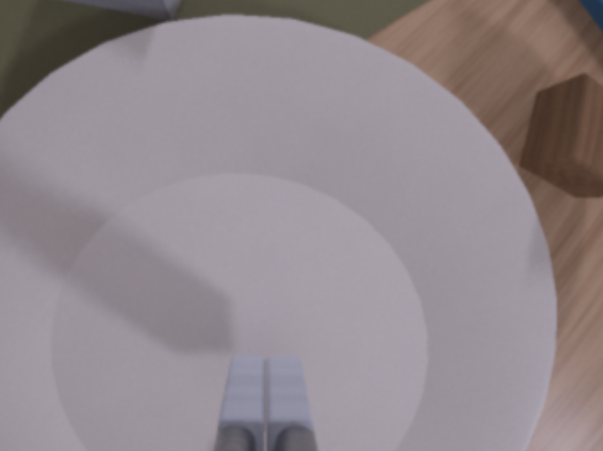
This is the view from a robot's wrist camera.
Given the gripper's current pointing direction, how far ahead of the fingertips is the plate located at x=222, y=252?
about 1.8 cm
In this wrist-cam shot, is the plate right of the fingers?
nope
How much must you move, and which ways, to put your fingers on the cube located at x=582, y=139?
right 10.3 cm; up 7.5 cm; back 0.4 cm
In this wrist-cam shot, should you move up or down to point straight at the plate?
up
